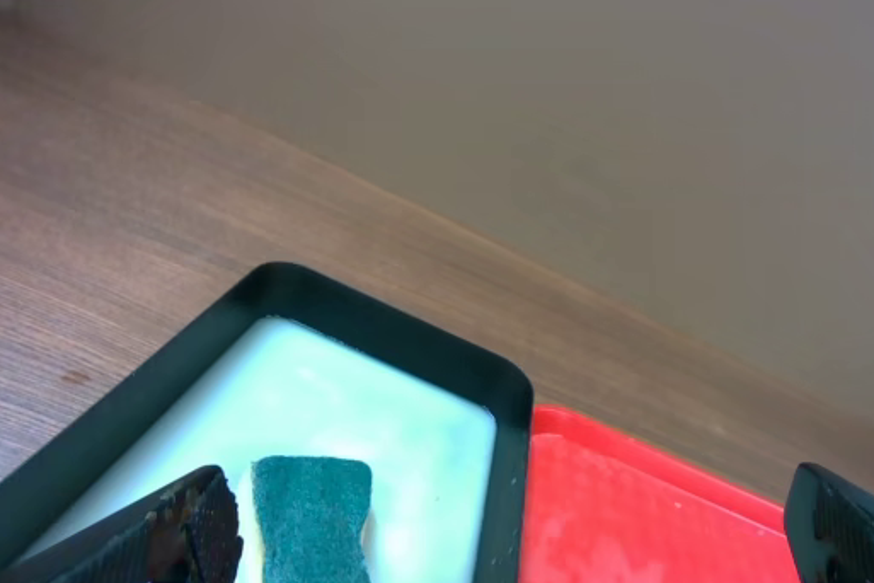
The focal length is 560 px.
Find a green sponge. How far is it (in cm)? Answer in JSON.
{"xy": [316, 520], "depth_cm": 23.4}
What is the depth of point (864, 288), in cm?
60.4
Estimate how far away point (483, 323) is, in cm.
47.5
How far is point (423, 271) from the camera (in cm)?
49.9
